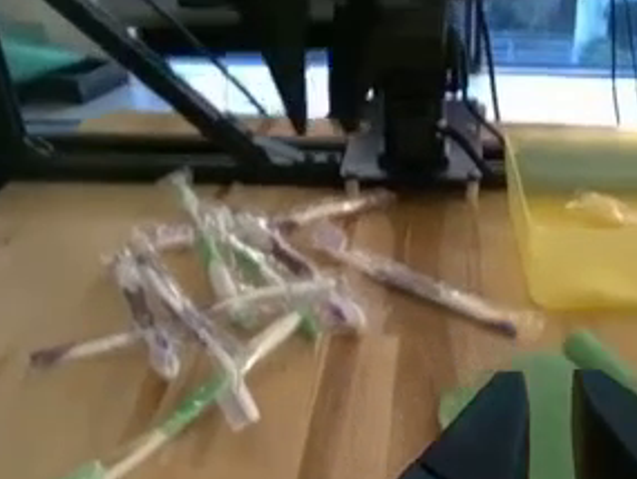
Prompt: How much distance separates the camera from the spot at pixel (195,27)? Use inches.
Response: It's roughly 38.3 in from the lens.

Prompt: Tell which is farther away: the spot at pixel (461,381) or the spot at pixel (354,137).
Response: The spot at pixel (354,137), I'd say.

Prompt: Check which of the spot at pixel (372,193) and the spot at pixel (618,27) is farther from the camera.
Response: Probably the spot at pixel (618,27).

Prompt: Of the two, the spot at pixel (278,61) and the spot at pixel (387,79), which one is farther back?
Response: The spot at pixel (387,79) sits farther back.

